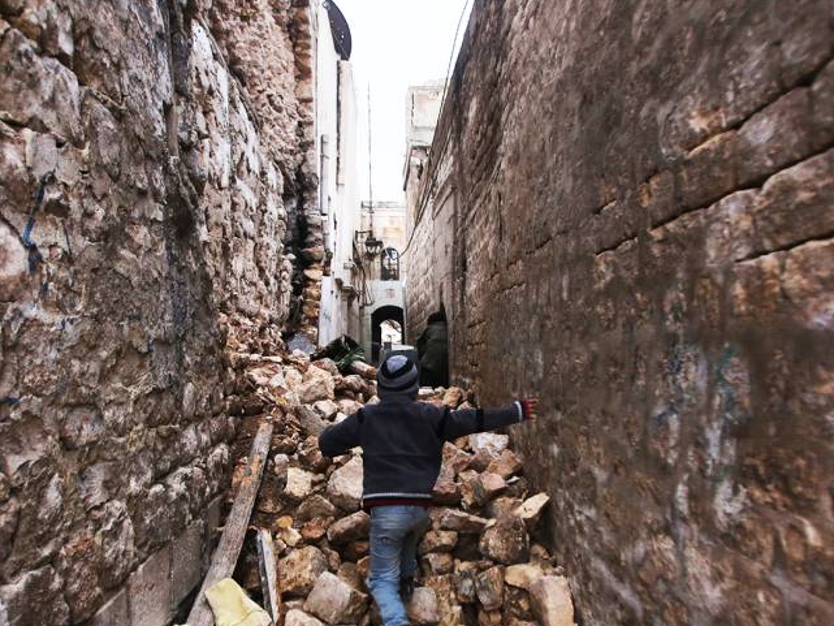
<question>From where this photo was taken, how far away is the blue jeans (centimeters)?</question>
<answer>approximately 217 cm</answer>
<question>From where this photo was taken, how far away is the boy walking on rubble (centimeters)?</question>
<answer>approximately 218 cm</answer>
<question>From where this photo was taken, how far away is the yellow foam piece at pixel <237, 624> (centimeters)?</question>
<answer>approximately 207 cm</answer>
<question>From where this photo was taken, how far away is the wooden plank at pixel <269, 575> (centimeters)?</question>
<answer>approximately 228 cm</answer>
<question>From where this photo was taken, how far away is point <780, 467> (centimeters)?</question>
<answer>approximately 120 cm</answer>
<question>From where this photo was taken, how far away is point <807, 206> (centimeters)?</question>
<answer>approximately 114 cm</answer>
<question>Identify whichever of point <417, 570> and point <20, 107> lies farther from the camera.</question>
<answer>point <417, 570></answer>
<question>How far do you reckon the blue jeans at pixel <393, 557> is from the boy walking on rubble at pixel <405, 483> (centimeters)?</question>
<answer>approximately 26 cm</answer>
